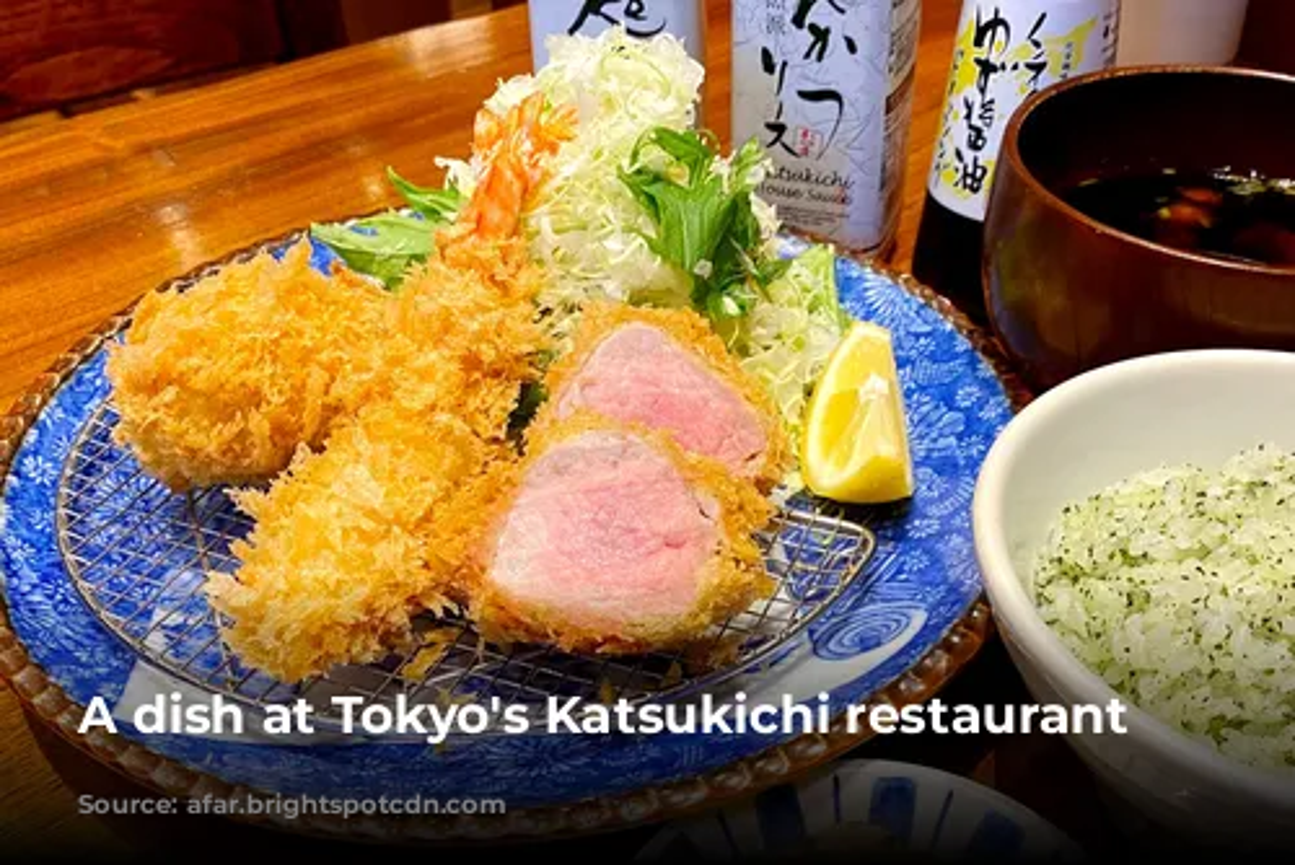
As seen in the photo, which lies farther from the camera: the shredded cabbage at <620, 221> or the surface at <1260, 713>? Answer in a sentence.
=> Depth comparison of the shredded cabbage at <620, 221> and the surface at <1260, 713>: the farther is the shredded cabbage at <620, 221>.
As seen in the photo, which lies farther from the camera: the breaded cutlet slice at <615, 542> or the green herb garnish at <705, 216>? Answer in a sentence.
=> Depth comparison of the breaded cutlet slice at <615, 542> and the green herb garnish at <705, 216>: the farther is the green herb garnish.
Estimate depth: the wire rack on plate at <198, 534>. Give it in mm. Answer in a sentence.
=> The wire rack on plate at <198, 534> has a depth from the camera of 477mm.
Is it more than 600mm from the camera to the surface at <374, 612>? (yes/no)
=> no
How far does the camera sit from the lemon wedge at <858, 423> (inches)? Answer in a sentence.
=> The lemon wedge at <858, 423> sits 19.2in from the camera.
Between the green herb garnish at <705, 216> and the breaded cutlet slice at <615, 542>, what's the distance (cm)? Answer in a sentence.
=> The actual distance between the green herb garnish at <705, 216> and the breaded cutlet slice at <615, 542> is close to 12.6cm.
